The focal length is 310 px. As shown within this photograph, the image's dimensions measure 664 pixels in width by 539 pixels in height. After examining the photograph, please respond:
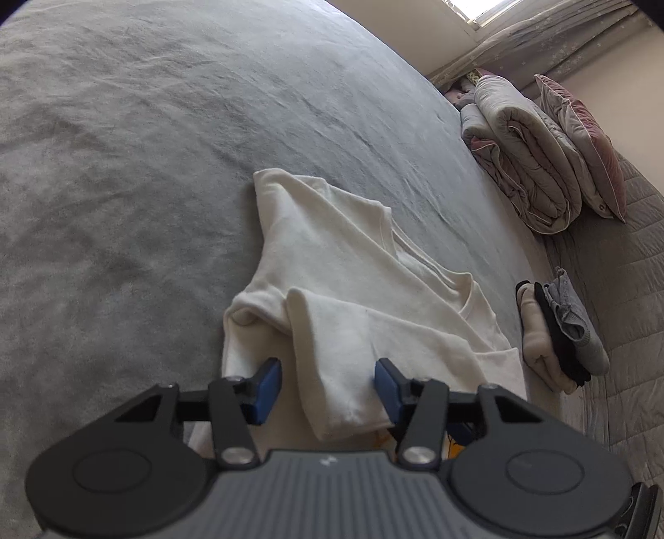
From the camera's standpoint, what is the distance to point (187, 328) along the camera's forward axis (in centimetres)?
14.5

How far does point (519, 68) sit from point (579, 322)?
2.25 meters

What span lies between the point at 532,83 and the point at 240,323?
2599 millimetres

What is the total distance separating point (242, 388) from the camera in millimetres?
102

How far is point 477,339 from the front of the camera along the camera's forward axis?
28.7cm

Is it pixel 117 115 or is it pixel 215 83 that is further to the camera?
pixel 215 83

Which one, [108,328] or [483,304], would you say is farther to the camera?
[483,304]

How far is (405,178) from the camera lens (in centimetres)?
38.6

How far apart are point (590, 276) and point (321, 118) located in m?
1.03

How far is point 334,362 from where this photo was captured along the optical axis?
0.485 ft

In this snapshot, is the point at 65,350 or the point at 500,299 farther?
the point at 500,299

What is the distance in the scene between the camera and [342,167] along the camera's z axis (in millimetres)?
297

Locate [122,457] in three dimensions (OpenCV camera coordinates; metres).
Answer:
(-0.045, 0.036, 0.050)

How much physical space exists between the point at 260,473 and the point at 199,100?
10.68 inches

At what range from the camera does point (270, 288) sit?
0.556 ft

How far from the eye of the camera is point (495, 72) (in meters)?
1.55

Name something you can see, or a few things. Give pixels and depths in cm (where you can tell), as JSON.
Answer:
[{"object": "cream shirt", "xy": [353, 290], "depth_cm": 22.1}, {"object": "pink pillow", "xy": [585, 140]}, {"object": "rolled quilt", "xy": [527, 162], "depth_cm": 77.6}, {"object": "grey bedspread", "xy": [145, 145], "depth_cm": 16.4}]

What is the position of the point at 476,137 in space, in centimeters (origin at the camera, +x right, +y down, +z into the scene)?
(47.4, -49.4, 81.9)
